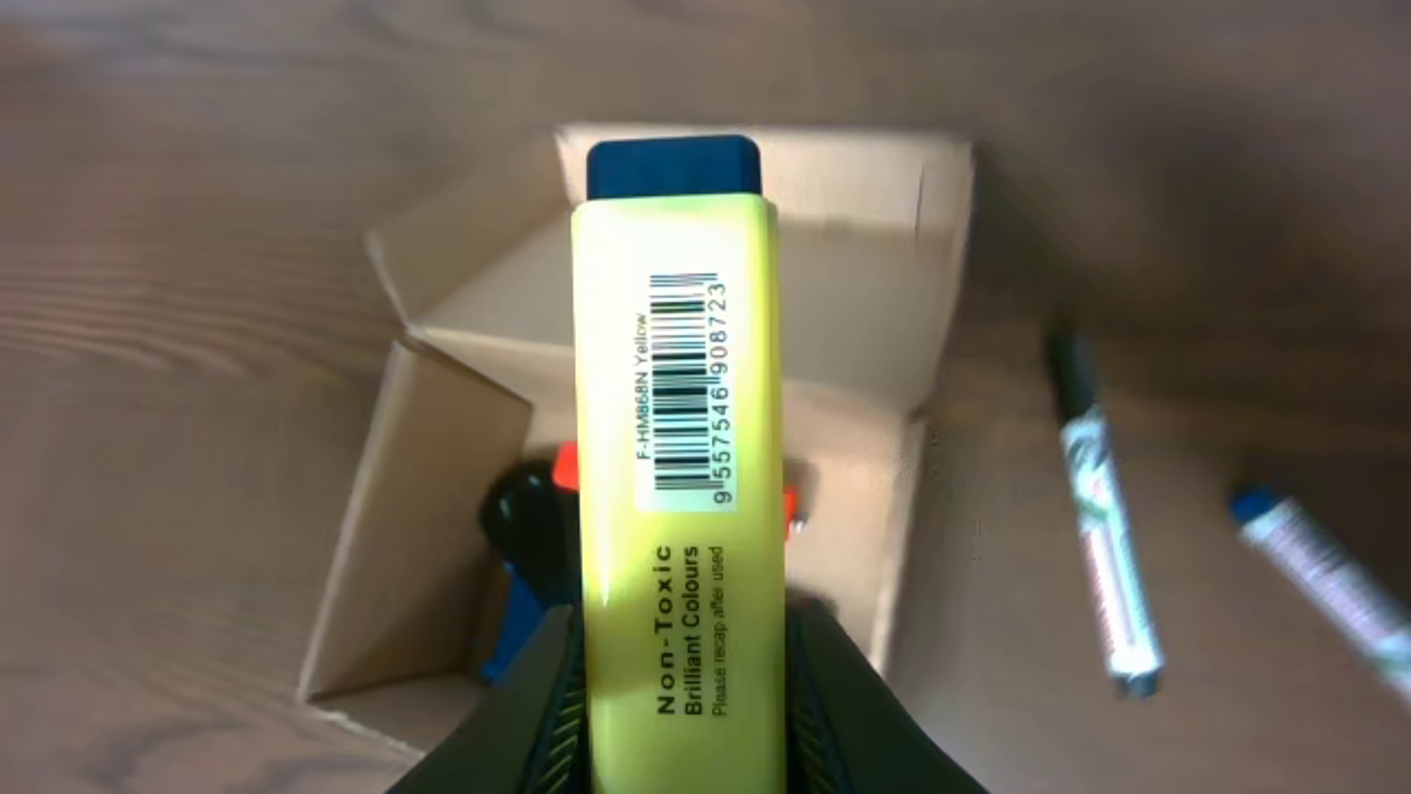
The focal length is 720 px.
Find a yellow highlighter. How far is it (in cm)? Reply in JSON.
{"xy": [673, 221], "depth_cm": 7.9}
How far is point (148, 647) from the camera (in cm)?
38.8
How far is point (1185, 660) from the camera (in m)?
0.263
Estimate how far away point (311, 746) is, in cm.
34.7
